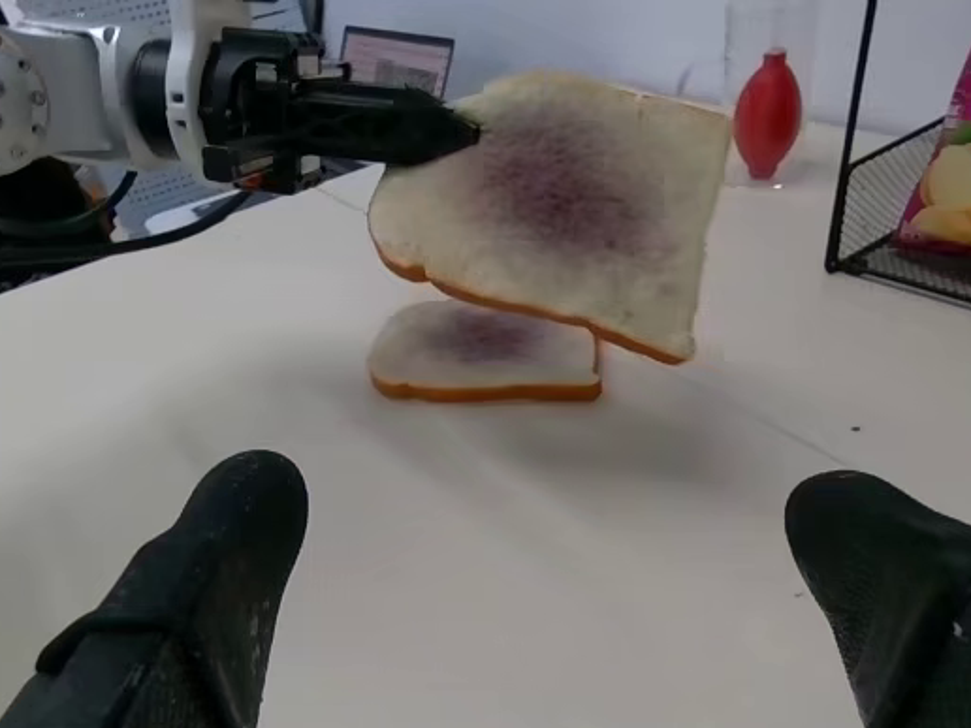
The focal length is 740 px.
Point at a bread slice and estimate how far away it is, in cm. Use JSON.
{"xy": [573, 217], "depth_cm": 31.6}
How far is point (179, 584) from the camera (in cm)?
7.0
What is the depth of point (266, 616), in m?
0.09
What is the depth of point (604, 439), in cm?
36.3
